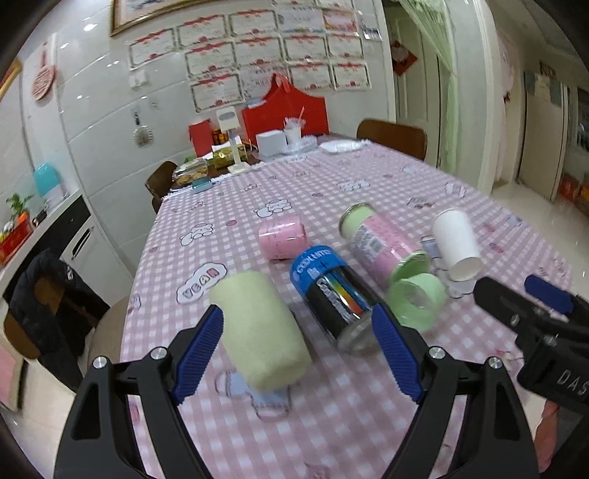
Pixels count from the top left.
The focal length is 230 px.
### Suppose the green cup at (x=416, y=300) stays put and the pink cup at (x=281, y=237) is blown toward it. Would the pink cup at (x=281, y=237) drift to the right in the photo?
yes

### Imagine walking toward the camera from a point far beyond both objects along its line of sight. Which would you reach first, the green cup at (x=416, y=300) or the pink cup at (x=281, y=237)?
the pink cup

### To crop the green cup at (x=416, y=300) out of this picture while leaving the pink cup at (x=281, y=237) in, which edge, left or right, should the crop come from?
right

### Were both items moved onto the same ray from the camera without changing their distances, which would be the occluder, the pink cup at (x=281, y=237) or the green cup at (x=416, y=300)?
the green cup

